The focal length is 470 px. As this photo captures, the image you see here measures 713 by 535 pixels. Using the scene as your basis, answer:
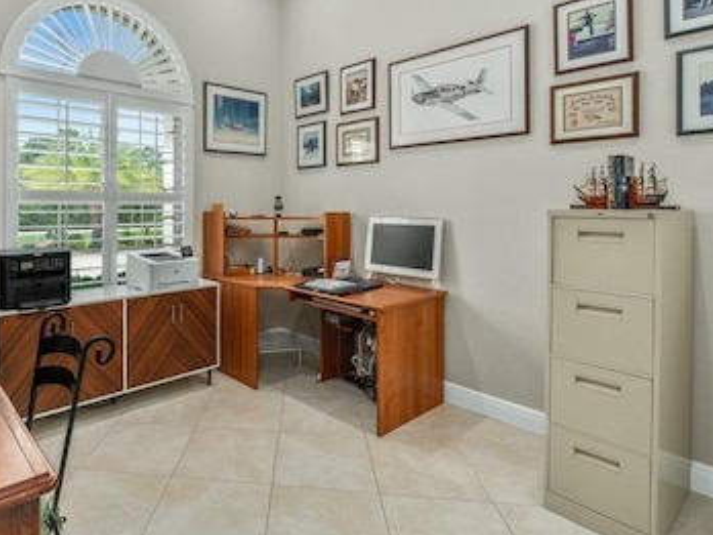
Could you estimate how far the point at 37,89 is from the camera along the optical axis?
8.17 feet

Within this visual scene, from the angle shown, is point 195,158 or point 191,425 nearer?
point 191,425

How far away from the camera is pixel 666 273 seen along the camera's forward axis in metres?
2.14

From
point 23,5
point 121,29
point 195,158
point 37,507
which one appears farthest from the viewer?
point 195,158

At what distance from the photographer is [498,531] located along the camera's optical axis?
220 centimetres

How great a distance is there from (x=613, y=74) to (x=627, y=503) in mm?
1899

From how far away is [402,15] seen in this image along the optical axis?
10.7 ft

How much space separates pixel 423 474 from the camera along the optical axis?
254 centimetres

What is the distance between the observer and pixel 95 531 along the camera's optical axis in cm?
185

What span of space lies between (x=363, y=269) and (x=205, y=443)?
1.63 metres

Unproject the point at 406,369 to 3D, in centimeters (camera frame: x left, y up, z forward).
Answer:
(-24, -57, 302)

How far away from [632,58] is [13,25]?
11.2ft

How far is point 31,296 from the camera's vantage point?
2.36m

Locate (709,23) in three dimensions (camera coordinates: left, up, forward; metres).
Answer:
(-1.49, 1.09, 2.32)

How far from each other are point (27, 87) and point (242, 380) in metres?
2.42

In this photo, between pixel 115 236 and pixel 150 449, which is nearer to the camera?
pixel 150 449

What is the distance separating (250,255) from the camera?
3952 mm

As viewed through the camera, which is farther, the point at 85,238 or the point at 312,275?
the point at 312,275

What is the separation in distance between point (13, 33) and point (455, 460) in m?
3.46

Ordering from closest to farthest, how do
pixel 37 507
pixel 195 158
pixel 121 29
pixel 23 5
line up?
pixel 37 507 < pixel 23 5 < pixel 121 29 < pixel 195 158

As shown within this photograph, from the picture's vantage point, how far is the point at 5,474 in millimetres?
830

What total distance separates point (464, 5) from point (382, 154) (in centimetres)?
108

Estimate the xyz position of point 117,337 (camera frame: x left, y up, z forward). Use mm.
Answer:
(1477, -427, 2722)
